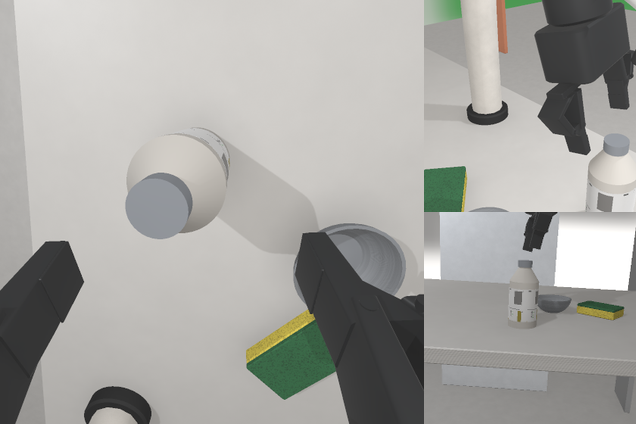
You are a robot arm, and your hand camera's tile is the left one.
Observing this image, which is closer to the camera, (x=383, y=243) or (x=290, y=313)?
(x=383, y=243)

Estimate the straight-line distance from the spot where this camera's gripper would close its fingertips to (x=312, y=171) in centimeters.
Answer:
18.4

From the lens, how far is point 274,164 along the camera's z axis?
250 millimetres

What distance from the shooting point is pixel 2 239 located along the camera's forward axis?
1331 mm

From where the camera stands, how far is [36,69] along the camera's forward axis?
0.24 metres

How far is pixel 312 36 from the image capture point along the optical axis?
21.3 cm

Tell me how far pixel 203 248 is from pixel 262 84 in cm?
16.7

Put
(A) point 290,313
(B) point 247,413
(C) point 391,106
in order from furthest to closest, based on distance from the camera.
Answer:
(B) point 247,413 > (A) point 290,313 > (C) point 391,106

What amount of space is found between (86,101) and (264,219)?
20.1 cm

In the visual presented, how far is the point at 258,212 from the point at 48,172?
21.6 cm

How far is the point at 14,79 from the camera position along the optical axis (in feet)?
3.50

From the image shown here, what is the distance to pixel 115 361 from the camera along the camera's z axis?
13.93 inches

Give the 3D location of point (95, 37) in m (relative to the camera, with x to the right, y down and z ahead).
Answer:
(-0.099, -0.147, 0.227)

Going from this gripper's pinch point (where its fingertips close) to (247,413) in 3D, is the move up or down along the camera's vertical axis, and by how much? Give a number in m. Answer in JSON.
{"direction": "down", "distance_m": 0.255}

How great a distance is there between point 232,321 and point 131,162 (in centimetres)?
23.3

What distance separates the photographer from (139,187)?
0.12 m

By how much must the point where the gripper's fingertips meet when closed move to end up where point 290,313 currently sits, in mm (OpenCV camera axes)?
(98, 96, 197)

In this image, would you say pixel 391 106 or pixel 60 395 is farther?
pixel 60 395

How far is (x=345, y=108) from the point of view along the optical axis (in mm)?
229

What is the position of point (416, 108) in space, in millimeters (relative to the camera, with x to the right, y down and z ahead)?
(171, -86, 224)

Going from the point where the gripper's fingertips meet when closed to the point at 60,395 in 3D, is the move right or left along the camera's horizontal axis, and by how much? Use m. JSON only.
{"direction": "left", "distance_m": 0.207}

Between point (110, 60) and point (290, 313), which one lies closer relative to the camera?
point (110, 60)

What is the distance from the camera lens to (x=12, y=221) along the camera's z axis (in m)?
1.29

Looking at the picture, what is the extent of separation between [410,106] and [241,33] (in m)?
0.15

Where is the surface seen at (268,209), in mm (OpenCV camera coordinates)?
(56, -2, 265)

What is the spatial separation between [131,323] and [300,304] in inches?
7.96

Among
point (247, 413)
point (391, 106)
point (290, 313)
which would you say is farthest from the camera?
point (247, 413)
